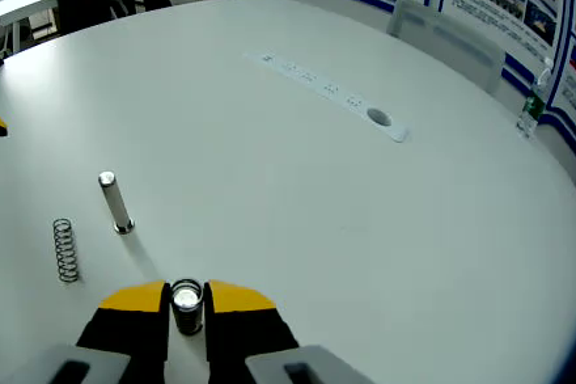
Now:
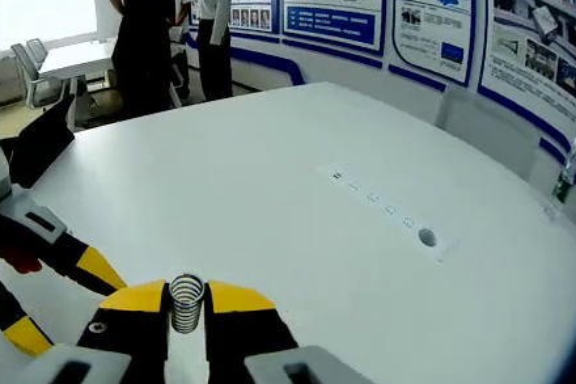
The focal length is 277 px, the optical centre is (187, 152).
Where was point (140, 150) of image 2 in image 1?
[63, 58]
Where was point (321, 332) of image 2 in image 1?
[248, 207]
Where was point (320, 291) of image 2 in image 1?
[245, 162]
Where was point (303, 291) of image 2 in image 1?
[223, 162]
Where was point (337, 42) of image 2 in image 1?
out of view
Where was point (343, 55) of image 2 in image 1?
out of view
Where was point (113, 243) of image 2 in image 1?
[22, 138]
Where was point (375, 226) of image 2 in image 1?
[313, 102]
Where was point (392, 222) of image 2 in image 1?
[334, 100]
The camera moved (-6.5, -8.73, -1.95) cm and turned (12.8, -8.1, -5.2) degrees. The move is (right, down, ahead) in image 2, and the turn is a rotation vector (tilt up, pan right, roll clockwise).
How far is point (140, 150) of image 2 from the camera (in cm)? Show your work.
In image 1: (63, 58)
Lens distortion: too large to triangulate
Depth ~ 58.7 cm
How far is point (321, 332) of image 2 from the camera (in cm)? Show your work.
In image 1: (248, 207)
Lens distortion: too large to triangulate
Depth ~ 21.7 cm
